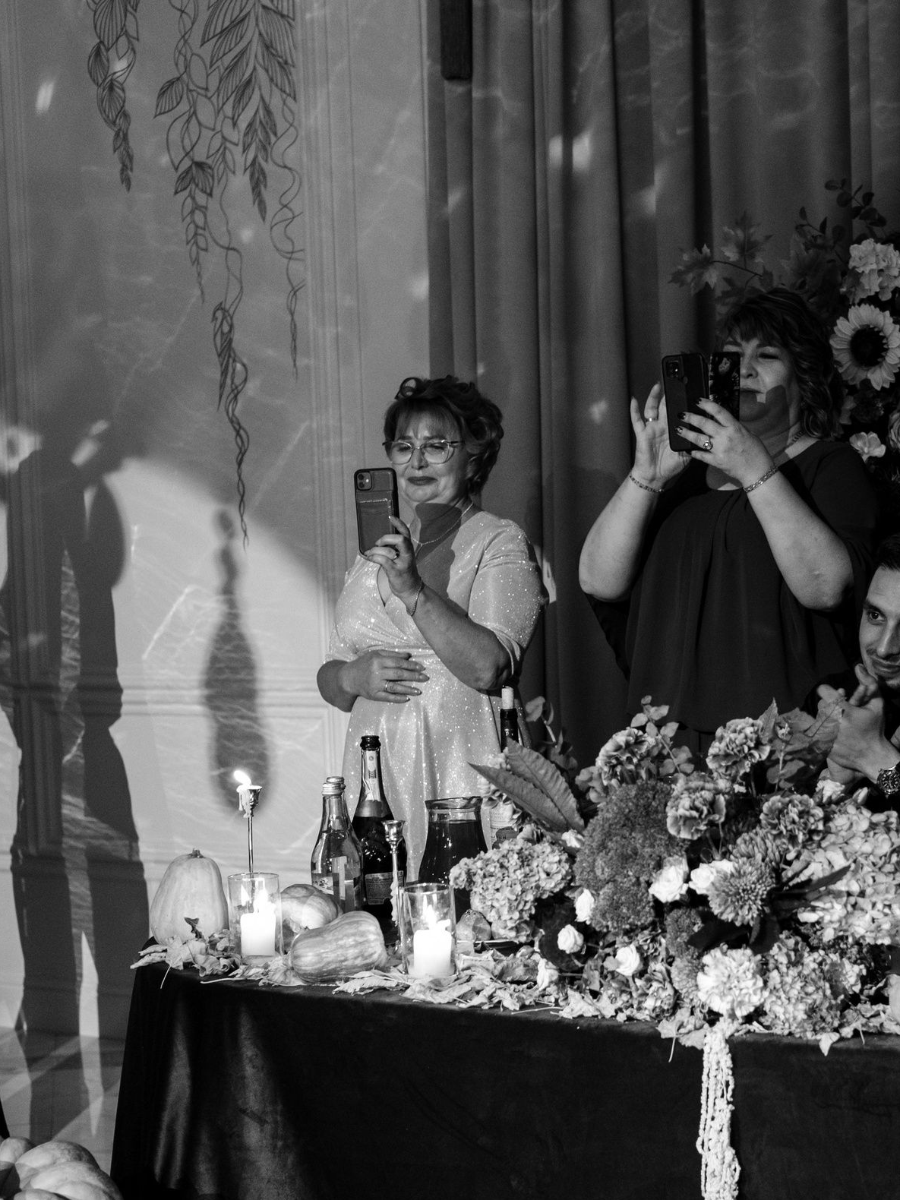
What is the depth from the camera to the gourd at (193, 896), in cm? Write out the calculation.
Edge pixels: (184, 854), (184, 936)
Physical span across the view ≈ 12.2 cm
Apparent span = 936 - 854 = 82 px
Focal length ≈ 2860 px
Depth = focal length × physical span / apparent span = 2860 × 12.2 / 82 = 425.5 cm
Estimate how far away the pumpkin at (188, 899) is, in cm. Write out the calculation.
Edge pixels: (184, 854), (184, 936)
Physical span across the view ≈ 12.1 cm
Apparent span = 936 - 854 = 82 px
Depth = focal length × physical span / apparent span = 2860 × 12.1 / 82 = 422.0 cm
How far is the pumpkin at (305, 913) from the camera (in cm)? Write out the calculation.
Edge pixels: (283, 939), (339, 908)
Physical span across the view ≈ 9.5 cm
Apparent span = √((339 - 283)² + (939 - 908)²) = 64 px
Depth = focal length × physical span / apparent span = 2860 × 9.5 / 64 = 424.5 cm
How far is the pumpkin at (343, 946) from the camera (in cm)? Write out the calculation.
Edge pixels: (289, 960), (382, 934)
Physical span across the view ≈ 13.4 cm
Apparent span = √((382 - 289)² + (960 - 934)²) = 97 px
Depth = focal length × physical span / apparent span = 2860 × 13.4 / 97 = 395.1 cm
